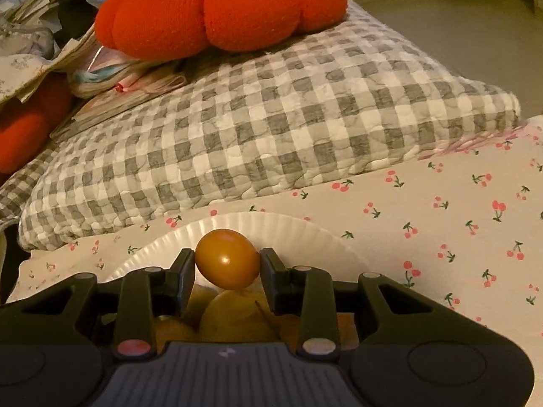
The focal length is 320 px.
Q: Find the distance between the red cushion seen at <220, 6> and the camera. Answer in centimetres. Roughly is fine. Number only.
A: 30
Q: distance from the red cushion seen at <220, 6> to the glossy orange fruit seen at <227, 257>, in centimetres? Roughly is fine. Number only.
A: 27
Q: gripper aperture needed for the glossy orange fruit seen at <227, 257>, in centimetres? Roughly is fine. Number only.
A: 3
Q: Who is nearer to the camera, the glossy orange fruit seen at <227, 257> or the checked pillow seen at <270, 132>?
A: glossy orange fruit
